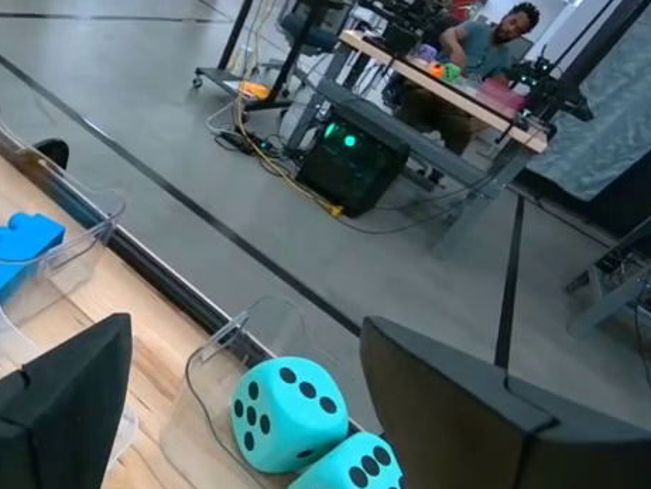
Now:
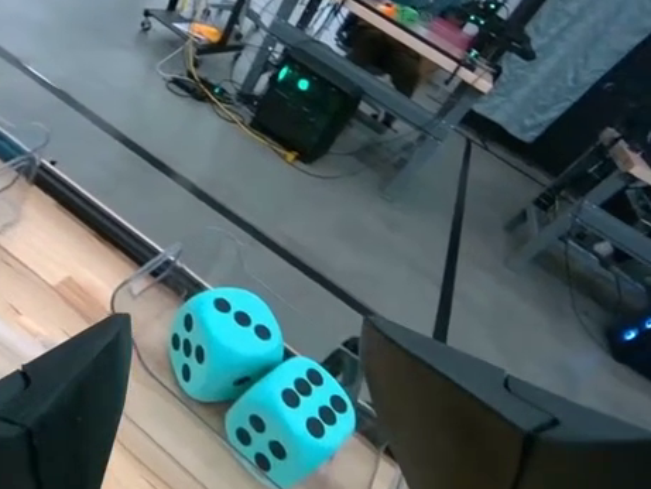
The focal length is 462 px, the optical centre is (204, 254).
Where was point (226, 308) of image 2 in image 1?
[292, 379]
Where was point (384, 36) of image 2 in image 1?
[433, 95]
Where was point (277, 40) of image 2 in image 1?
[324, 98]
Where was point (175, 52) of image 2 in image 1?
[225, 108]
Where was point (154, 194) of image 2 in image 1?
[200, 244]
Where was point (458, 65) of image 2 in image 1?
[510, 125]
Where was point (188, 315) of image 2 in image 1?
[253, 383]
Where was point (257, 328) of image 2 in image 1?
[323, 400]
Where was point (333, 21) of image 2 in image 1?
[381, 81]
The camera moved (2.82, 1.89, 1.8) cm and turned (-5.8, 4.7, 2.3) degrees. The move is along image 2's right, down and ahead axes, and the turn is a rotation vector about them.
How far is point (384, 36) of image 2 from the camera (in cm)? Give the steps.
Same point in image 1: (433, 95)
Lens distortion: small
With the camera's turn undone = (433, 95) rotated by (5.8, -4.7, -2.3) degrees = (388, 39)
Parallax in x = 388 - 384 = 4 px, too small to triangulate
Depth by eye: about 278.9 cm
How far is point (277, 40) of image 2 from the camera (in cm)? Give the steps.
Same point in image 1: (324, 98)
Lens distortion: small
With the camera's turn undone = (324, 98) rotated by (5.8, -4.7, -2.3) degrees = (281, 43)
Parallax in x = 281 - 277 = 4 px, too small to triangulate
Depth by eye: about 284.9 cm
